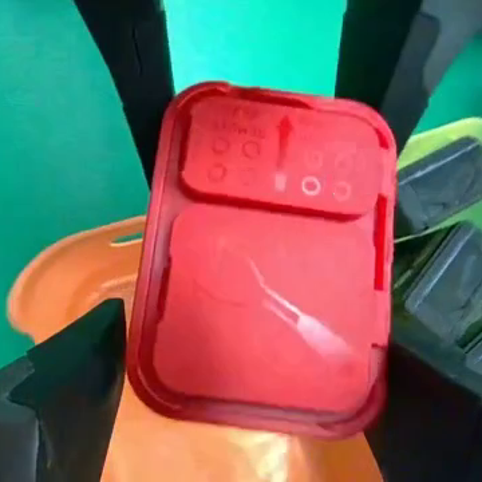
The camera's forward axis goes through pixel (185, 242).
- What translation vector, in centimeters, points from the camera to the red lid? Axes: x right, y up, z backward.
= [1.3, -1.4, -7.9]
